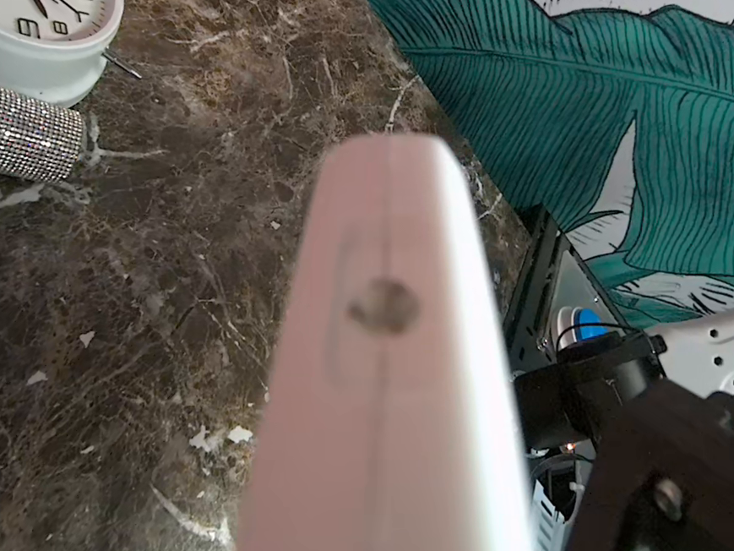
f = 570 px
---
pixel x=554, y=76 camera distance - 0.650 meters
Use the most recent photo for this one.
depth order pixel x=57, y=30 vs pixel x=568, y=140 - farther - pixel x=568, y=140
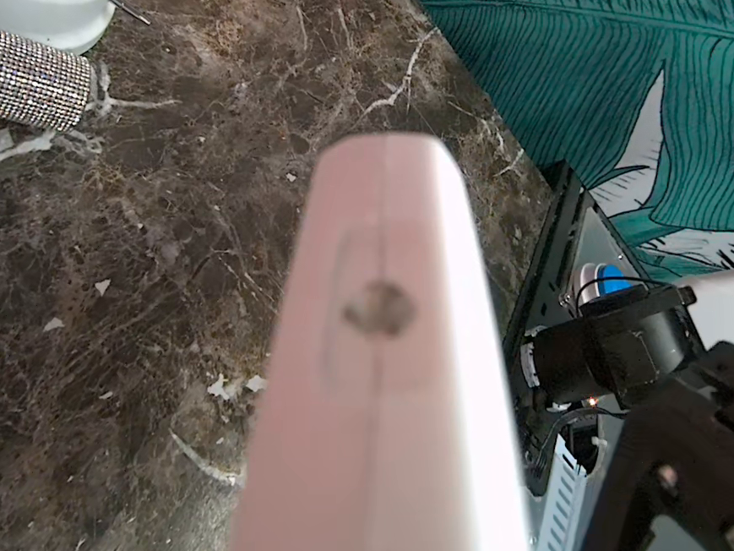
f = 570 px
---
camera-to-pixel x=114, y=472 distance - 0.288 meters
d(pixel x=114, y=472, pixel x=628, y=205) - 0.658 meters
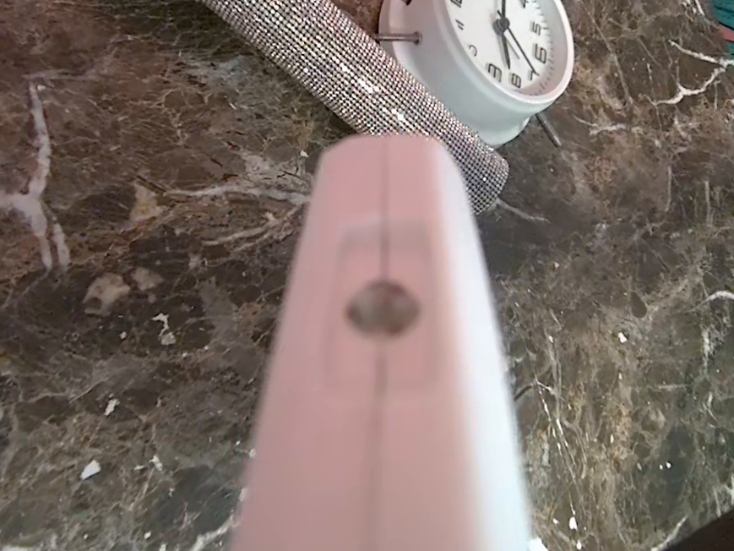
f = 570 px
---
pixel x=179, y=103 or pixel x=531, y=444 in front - pixel x=179, y=103
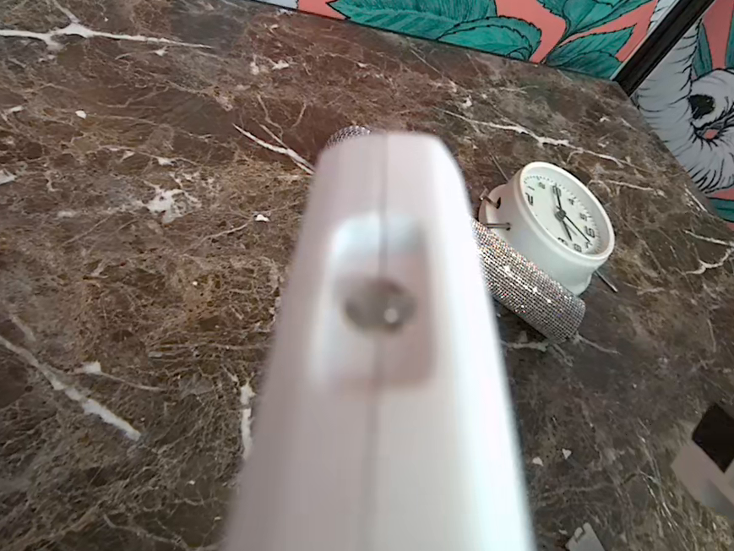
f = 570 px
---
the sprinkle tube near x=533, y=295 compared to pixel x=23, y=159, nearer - pixel x=23, y=159
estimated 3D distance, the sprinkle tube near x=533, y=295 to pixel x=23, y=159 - 0.355 meters
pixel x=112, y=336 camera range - 0.321 meters
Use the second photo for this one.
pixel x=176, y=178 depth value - 0.350 meters
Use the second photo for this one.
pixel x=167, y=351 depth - 0.319 meters
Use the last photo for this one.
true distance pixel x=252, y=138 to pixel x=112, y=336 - 0.185 meters
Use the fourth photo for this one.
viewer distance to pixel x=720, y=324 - 0.584 meters
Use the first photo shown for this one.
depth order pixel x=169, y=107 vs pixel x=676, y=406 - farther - pixel x=169, y=107
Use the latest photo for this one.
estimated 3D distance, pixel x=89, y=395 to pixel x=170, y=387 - 0.037 meters
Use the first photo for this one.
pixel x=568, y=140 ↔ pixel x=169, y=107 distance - 0.493 meters
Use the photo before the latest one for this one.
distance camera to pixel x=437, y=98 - 0.287 meters
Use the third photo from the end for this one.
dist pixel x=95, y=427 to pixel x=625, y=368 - 0.354 meters
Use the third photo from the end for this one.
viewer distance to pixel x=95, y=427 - 0.288 meters
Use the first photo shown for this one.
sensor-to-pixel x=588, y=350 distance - 0.453 meters
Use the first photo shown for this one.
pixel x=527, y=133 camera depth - 0.705 meters
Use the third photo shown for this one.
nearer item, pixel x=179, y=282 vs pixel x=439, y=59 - pixel x=179, y=282
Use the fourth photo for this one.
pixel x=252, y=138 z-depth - 0.443 meters
